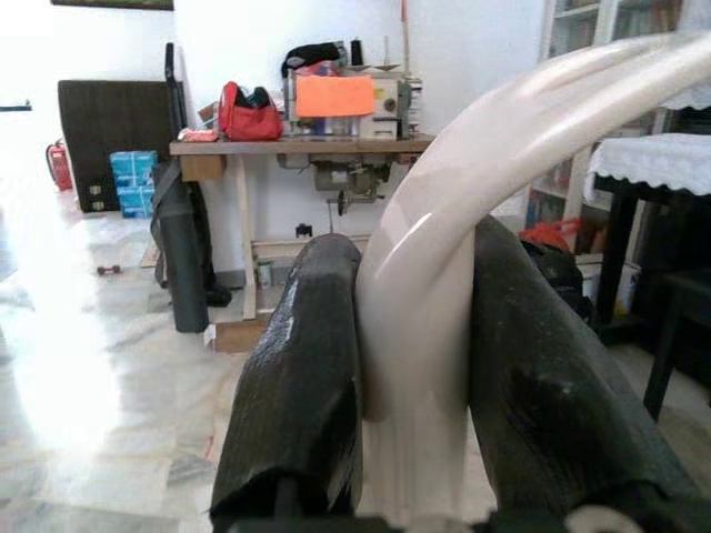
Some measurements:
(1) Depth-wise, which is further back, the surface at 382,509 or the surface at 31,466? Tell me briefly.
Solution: The more distant is the surface at 31,466.
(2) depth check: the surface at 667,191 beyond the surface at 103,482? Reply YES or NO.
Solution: YES
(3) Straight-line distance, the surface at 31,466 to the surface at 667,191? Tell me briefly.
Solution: That's roughly 70.6 in.
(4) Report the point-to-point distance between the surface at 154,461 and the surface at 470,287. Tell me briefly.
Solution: Roughly 50.0 in.
